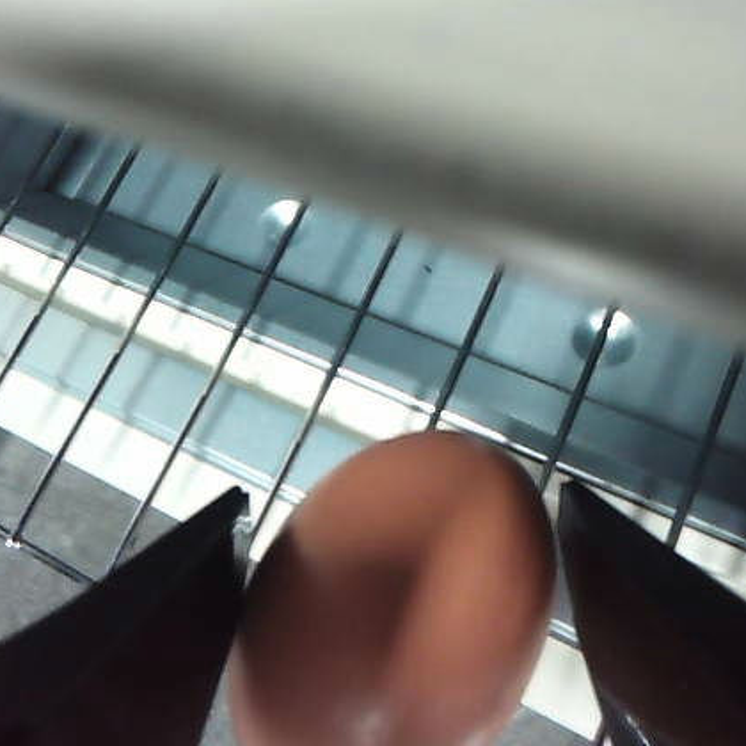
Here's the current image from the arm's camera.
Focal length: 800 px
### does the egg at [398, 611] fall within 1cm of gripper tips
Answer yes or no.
no

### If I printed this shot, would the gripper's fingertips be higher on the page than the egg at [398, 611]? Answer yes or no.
yes

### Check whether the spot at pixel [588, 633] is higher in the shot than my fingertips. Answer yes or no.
no

